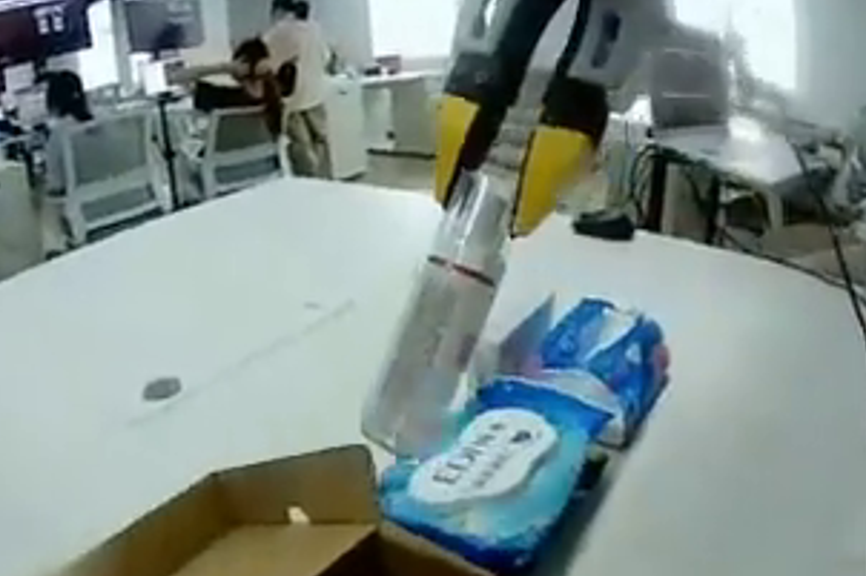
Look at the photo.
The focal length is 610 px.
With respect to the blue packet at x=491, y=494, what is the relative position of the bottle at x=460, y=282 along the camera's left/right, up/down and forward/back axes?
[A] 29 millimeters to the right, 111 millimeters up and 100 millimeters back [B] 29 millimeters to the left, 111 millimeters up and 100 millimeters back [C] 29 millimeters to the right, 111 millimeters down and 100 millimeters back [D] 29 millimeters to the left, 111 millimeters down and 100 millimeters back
B
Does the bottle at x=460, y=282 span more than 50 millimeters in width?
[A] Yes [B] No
B
